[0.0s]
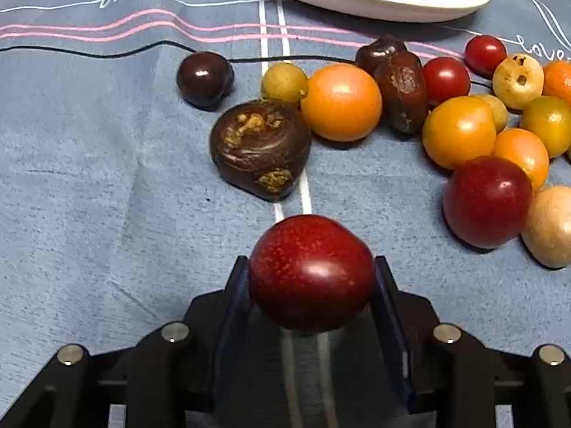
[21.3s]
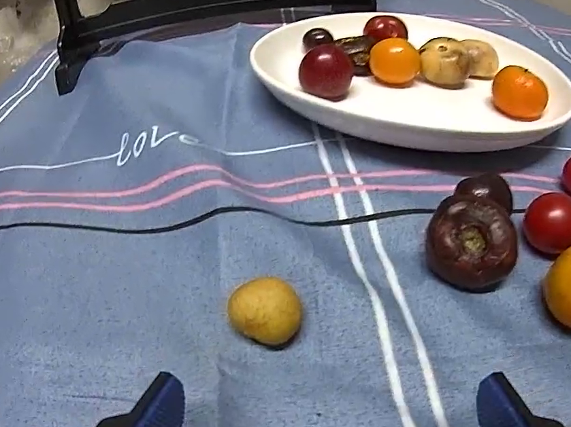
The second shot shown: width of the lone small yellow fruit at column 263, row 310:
2.9 cm
